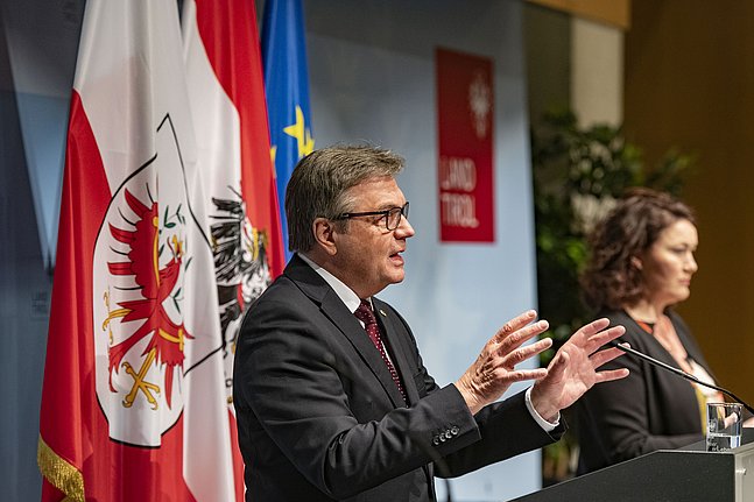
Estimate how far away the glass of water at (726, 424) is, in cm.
493.7
